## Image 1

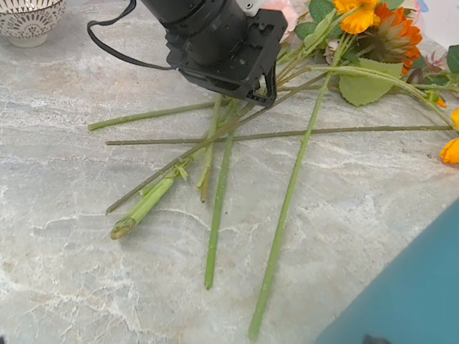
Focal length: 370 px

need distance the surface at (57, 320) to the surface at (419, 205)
33.4 centimeters.
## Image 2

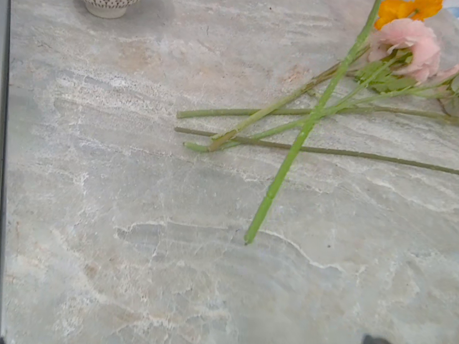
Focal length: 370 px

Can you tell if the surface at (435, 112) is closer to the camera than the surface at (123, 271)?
No.
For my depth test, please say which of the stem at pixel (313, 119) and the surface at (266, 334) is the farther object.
The stem at pixel (313, 119).
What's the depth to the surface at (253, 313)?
25.5 centimeters.
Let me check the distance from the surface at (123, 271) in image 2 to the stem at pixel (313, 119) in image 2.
23.6 centimeters.
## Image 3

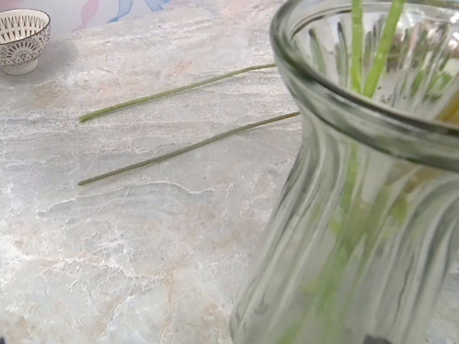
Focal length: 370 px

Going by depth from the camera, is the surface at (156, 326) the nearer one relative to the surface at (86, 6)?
Yes.
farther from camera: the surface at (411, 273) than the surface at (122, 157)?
No.
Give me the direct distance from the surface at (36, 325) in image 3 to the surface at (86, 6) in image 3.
54.8 centimeters.
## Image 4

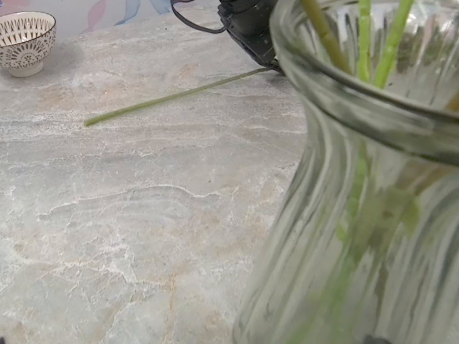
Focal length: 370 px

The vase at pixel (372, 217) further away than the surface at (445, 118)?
Yes.
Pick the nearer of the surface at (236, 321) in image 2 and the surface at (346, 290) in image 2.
The surface at (236, 321) in image 2.
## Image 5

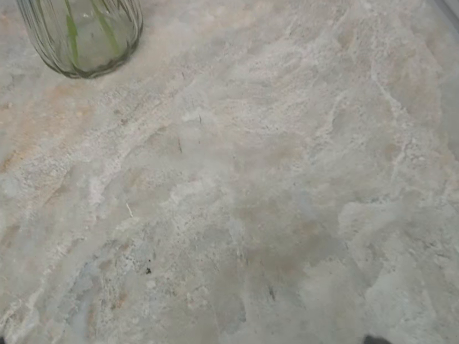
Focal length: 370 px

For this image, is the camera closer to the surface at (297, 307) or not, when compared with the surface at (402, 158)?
Yes.
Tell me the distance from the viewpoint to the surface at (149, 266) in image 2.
25.2 centimeters.
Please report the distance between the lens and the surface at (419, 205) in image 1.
38.7 centimeters.
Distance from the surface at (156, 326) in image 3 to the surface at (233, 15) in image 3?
53.4 centimeters.
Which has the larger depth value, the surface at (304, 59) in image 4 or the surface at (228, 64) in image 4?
The surface at (228, 64) in image 4.
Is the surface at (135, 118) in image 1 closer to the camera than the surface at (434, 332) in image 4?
No.
